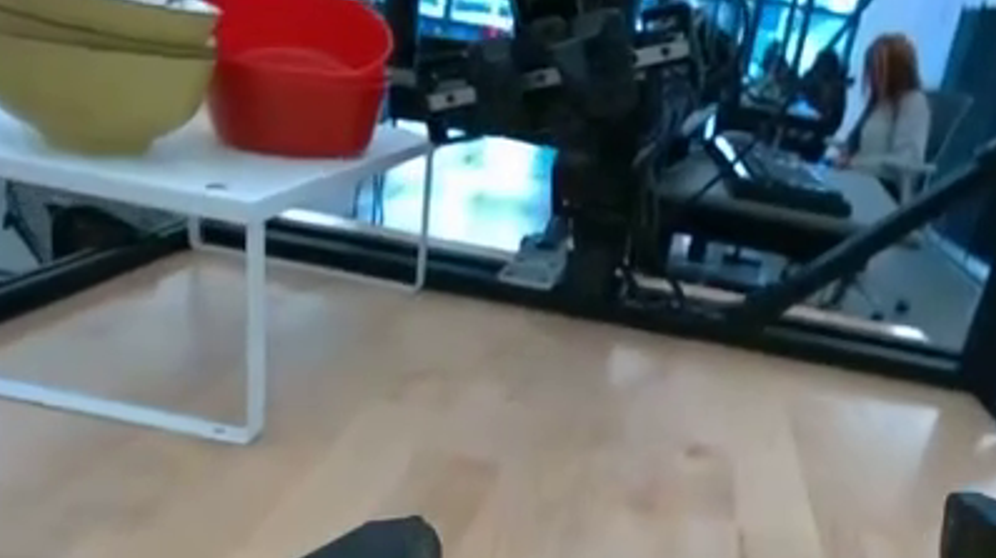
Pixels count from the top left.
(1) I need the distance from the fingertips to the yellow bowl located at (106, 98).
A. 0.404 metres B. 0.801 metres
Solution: A.
